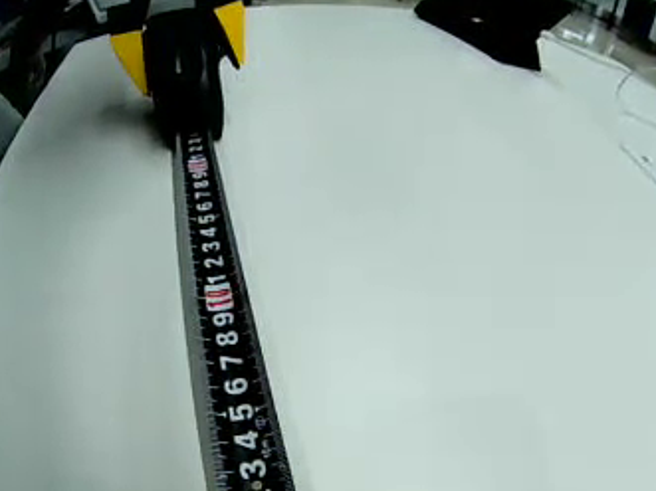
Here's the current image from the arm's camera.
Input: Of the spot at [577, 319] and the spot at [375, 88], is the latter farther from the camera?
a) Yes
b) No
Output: a)
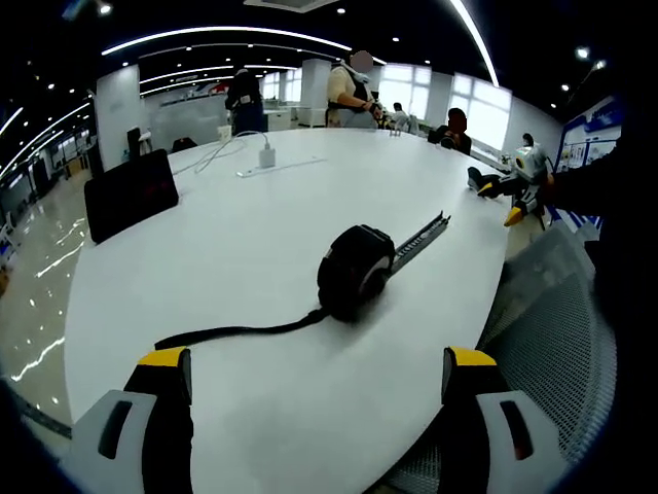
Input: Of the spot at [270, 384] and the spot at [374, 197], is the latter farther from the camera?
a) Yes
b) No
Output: a)
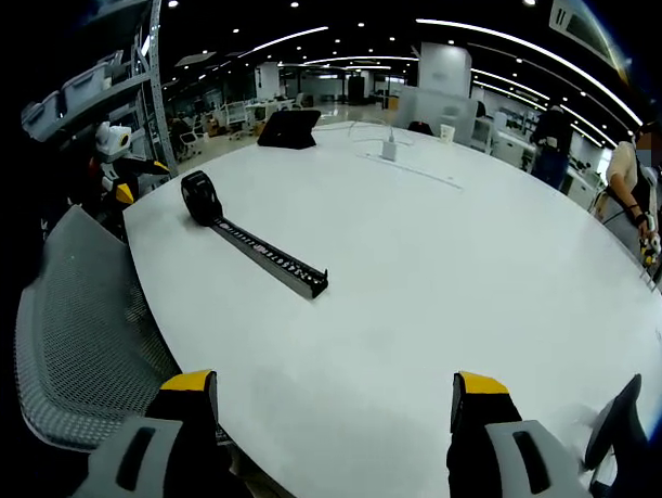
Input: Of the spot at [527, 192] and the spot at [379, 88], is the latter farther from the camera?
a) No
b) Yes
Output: b)
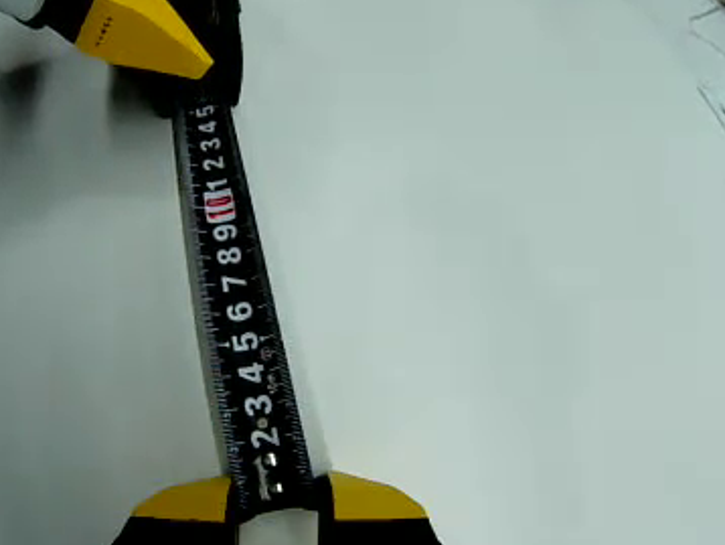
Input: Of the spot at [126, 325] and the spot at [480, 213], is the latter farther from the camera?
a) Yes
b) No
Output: a)
